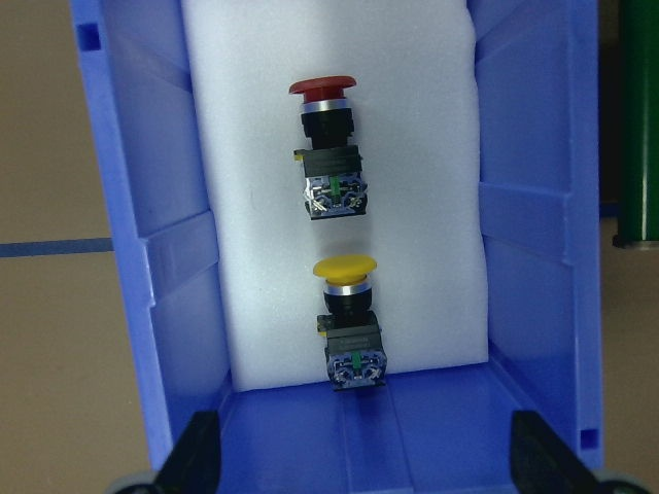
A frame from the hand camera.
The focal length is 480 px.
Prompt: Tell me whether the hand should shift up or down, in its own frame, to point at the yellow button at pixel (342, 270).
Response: To aim directly at the yellow button at pixel (342, 270), the end effector must shift, in its own frame, up.

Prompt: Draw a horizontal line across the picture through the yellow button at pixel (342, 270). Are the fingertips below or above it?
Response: In the picture, the fingertips are below the yellow button at pixel (342, 270).

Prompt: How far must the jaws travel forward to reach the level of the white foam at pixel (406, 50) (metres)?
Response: The along-axis distance from the fingertips to the white foam at pixel (406, 50) works out to 0.142m.

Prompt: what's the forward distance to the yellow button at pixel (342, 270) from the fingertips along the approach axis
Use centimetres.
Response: The gripper's remaining advance to be level with the yellow button at pixel (342, 270) is 11.9cm.

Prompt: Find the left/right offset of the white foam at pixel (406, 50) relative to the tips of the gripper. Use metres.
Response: Taken left-right from the claw, the white foam at pixel (406, 50) is located 0.030m to the right.

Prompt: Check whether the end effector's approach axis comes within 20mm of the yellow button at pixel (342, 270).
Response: no

